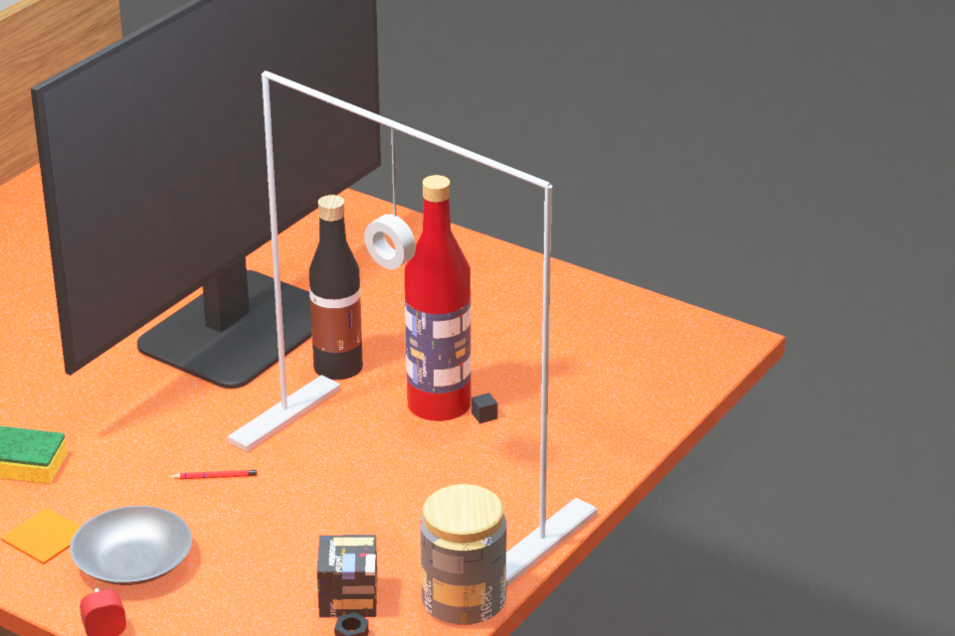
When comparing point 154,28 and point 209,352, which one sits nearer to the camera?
point 154,28

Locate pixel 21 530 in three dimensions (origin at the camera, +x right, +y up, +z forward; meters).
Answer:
(-0.500, -0.233, 2.509)

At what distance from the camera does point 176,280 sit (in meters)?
2.70

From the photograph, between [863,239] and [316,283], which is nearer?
[316,283]

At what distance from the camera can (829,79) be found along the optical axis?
5.07 metres

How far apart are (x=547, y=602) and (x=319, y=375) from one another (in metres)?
0.95

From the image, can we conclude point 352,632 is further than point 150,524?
No

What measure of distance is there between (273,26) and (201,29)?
0.436 ft

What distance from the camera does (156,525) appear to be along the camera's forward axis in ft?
8.20

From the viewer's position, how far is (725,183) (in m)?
4.68

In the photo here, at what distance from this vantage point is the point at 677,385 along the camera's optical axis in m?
2.75

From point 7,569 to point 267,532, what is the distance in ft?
0.92

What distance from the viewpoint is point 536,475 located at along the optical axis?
8.517 feet

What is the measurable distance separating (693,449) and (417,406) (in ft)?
4.30

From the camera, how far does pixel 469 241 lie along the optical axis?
302.3cm

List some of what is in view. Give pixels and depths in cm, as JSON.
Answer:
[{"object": "pencil", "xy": [216, 474], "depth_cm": 259.0}]

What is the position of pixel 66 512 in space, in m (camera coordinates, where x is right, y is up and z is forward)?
(-0.456, -0.216, 2.541)

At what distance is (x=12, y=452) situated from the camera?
258.3cm
